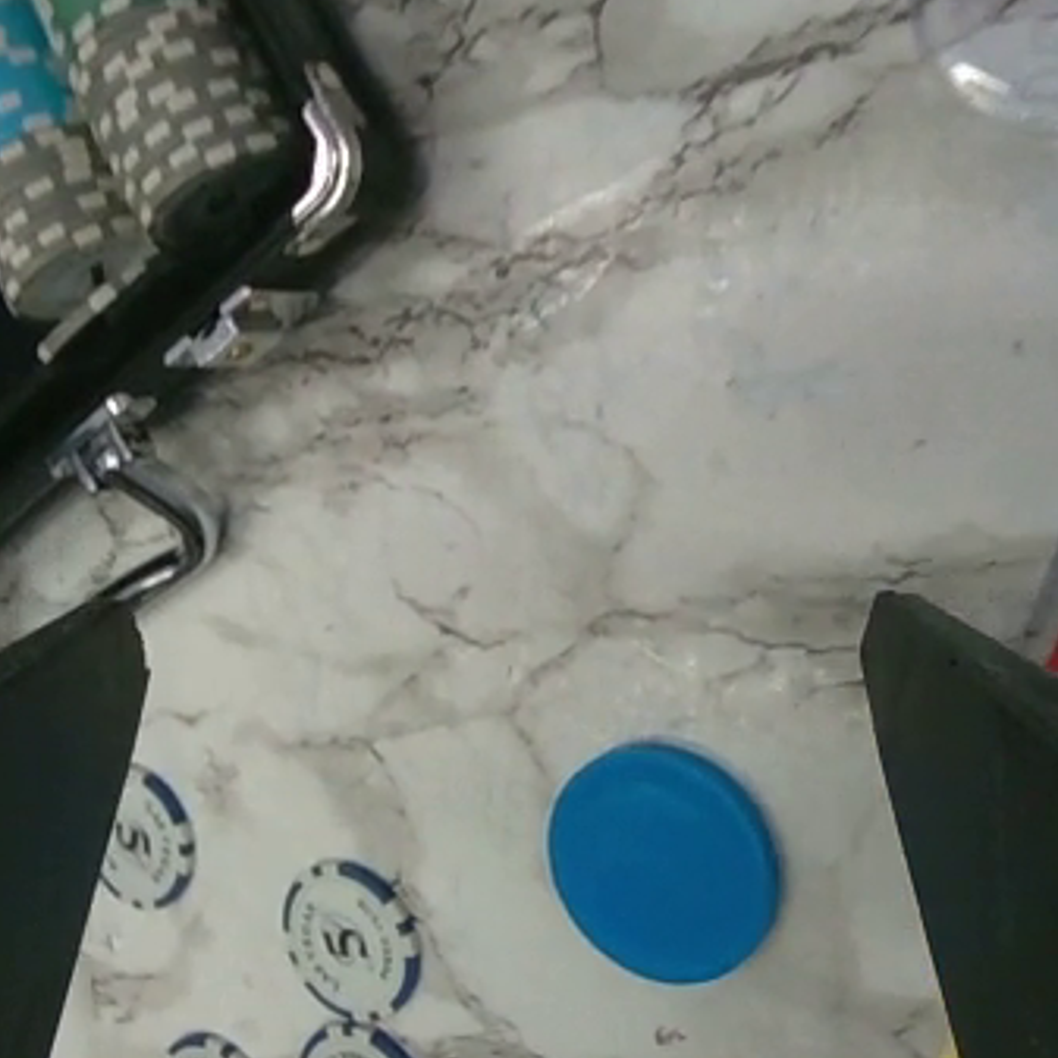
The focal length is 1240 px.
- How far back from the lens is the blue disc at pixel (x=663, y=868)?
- 25 cm.
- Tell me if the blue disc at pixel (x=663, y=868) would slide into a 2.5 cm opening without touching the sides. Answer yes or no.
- No.
